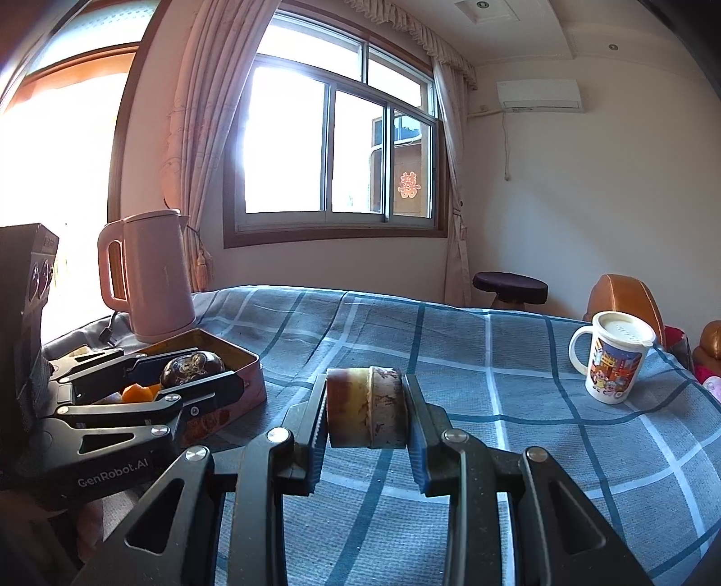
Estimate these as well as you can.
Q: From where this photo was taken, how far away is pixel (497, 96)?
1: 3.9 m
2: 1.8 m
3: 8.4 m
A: 2: 1.8 m
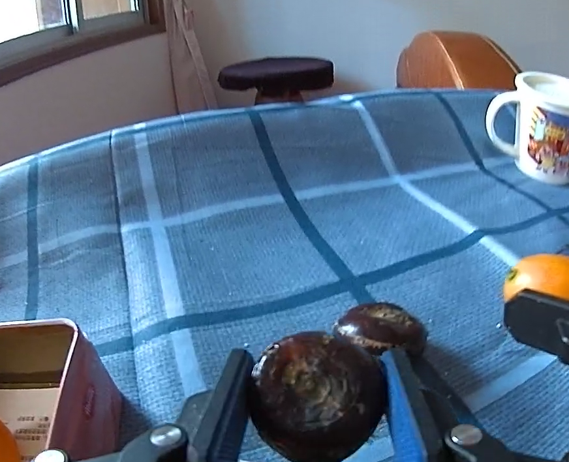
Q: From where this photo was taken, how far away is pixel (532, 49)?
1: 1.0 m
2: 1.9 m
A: 2: 1.9 m
